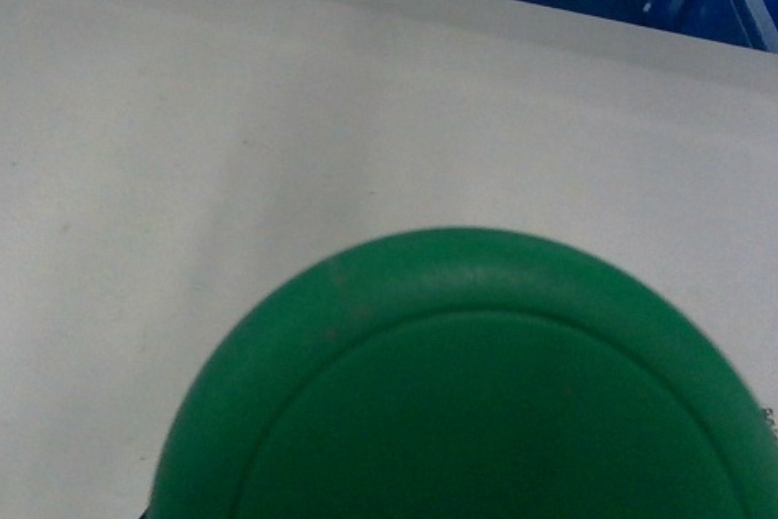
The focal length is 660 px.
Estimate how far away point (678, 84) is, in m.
0.367
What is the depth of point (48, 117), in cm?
31.3
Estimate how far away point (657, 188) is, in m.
0.321
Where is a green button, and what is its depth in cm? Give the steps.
Location: (481, 424)
Opposite edges: (178, 416), (765, 416)
Size in pixels = 765 − 178 = 587 px
True size ≈ 6.0 cm
Depth = focal length × true size / size in pixels = 660 × 6.0 / 587 = 6.7 cm
